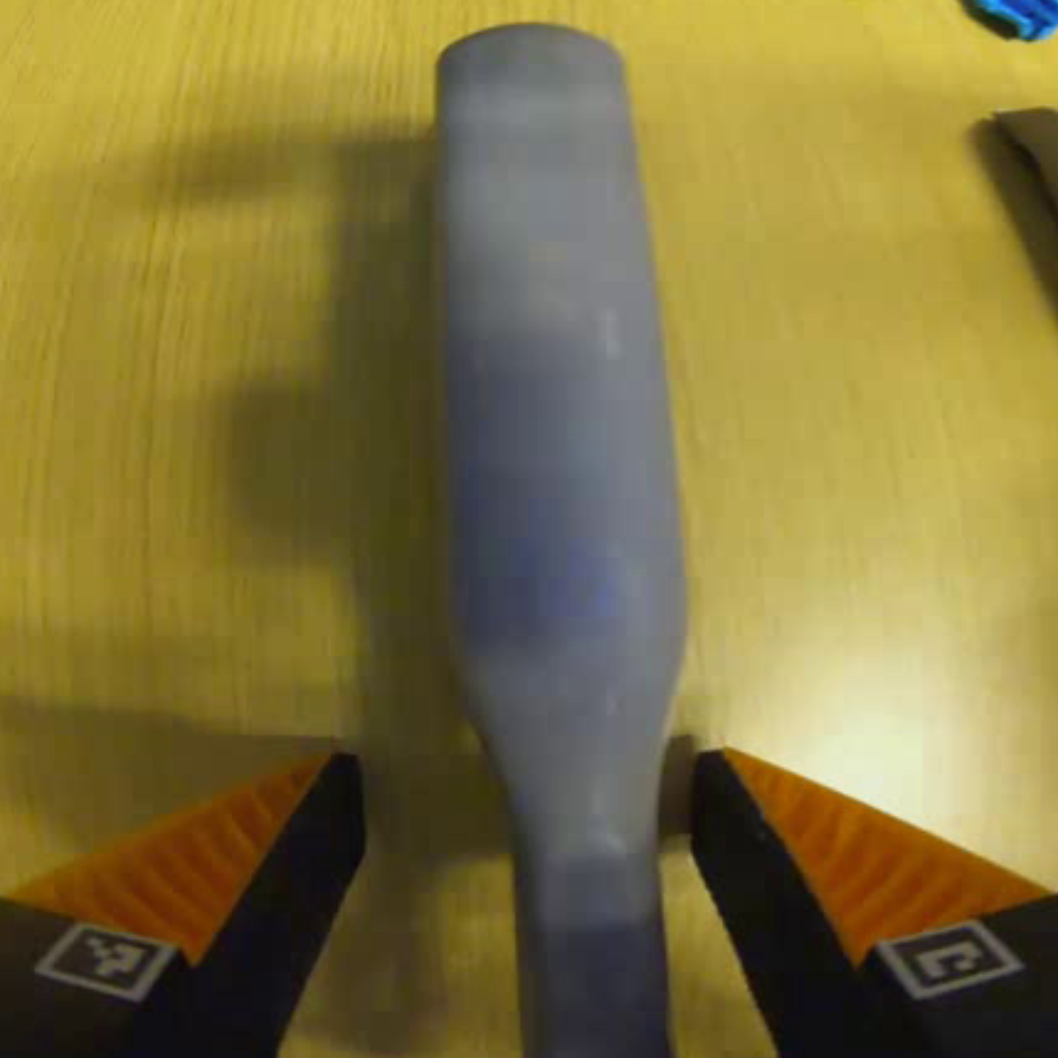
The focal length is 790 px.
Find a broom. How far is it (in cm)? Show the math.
Pixel: (553, 499)
Endpoints: (459, 659), (683, 651)
Apparent size = √((683 − 459)² + (659 − 651)²) = 224 px
Physical size ≈ 3.1 cm
Depth = focal length × physical size ÷ apparent size = 790 × 3.1 ÷ 224 = 10.9 cm
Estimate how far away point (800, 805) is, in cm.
10.9
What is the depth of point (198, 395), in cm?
15.7
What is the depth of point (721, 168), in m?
0.17
